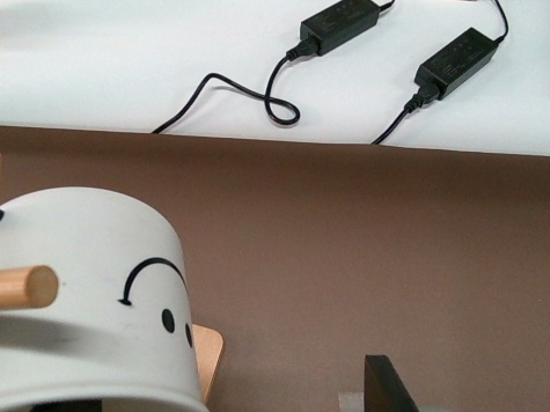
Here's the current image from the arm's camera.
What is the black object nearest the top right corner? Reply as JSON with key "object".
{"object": "power adapter with a cable"}
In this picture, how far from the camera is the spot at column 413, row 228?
47.4 centimeters.
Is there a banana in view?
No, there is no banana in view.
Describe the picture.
A white cup-like container with a simple face drawn on it and a wooden peg sits over a brown surface, with two black power adapters and their cables on a white surface behind it.
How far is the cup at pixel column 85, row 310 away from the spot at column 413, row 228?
39.4 centimeters.
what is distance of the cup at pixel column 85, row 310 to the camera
13.6 centimeters.
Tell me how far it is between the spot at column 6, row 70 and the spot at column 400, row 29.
54.0 centimeters.
